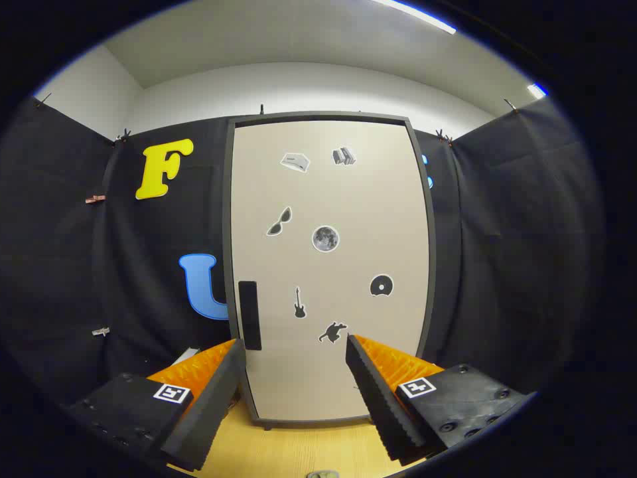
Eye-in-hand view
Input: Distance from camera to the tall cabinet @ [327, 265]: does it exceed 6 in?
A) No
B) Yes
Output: B
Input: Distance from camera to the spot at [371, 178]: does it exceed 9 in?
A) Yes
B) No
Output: A
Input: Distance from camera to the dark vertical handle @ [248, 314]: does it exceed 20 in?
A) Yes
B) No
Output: B
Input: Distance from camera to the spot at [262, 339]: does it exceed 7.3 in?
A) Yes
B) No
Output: A
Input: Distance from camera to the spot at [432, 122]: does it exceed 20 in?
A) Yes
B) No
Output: A
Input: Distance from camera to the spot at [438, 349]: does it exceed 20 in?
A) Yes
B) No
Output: A
